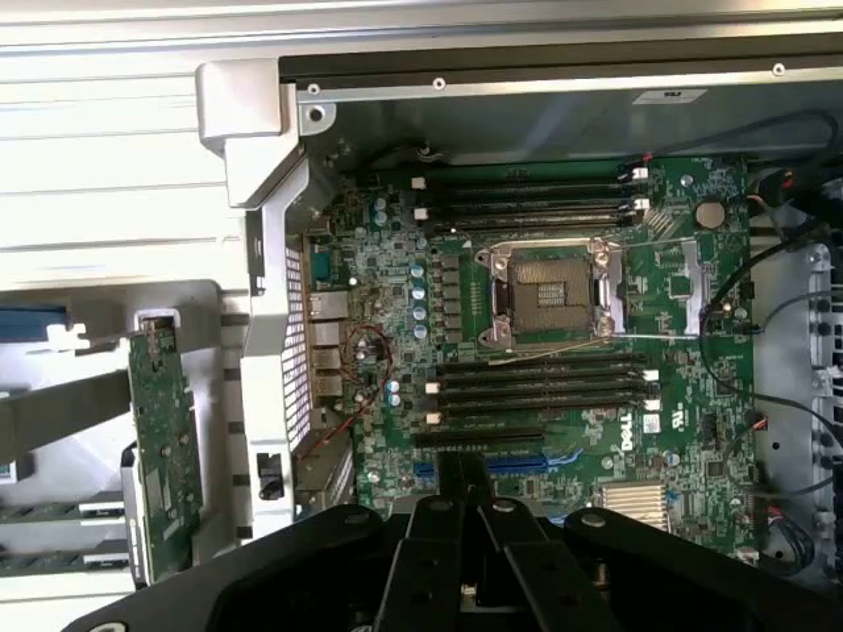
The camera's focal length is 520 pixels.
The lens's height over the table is 37 cm.
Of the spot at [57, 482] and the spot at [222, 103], the spot at [57, 482] is lower.
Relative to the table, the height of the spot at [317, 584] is 28 cm.
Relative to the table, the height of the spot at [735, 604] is 29 cm.
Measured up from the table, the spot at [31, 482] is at 0 cm.
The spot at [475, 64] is 16 cm above the table.
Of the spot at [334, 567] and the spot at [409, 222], the spot at [409, 222] is lower.
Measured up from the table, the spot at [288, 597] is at 28 cm.
